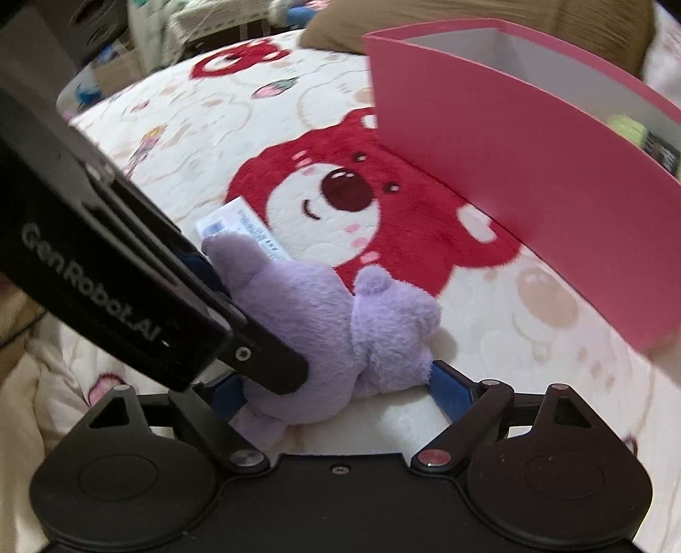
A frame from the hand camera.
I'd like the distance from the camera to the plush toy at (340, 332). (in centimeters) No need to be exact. Around 13cm.
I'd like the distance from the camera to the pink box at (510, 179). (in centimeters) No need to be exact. Around 17cm.
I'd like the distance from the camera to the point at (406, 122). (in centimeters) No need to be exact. Around 22cm.
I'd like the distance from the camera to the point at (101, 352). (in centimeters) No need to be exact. Around 16cm.
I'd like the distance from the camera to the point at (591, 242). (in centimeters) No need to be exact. Around 14cm.
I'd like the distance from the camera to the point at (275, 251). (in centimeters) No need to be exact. Around 20cm.
